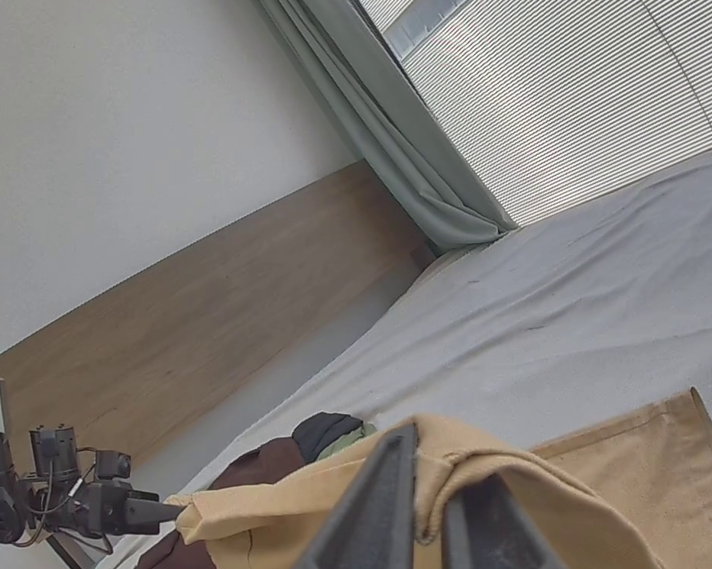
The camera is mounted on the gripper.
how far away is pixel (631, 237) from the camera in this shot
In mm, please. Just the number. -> 628
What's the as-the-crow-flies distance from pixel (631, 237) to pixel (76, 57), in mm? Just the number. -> 1584
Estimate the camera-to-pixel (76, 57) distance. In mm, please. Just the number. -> 1000
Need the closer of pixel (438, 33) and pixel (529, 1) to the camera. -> pixel (529, 1)
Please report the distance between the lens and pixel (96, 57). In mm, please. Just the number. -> 1036
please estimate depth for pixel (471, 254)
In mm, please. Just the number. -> 1235
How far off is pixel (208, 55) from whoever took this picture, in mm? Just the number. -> 1232
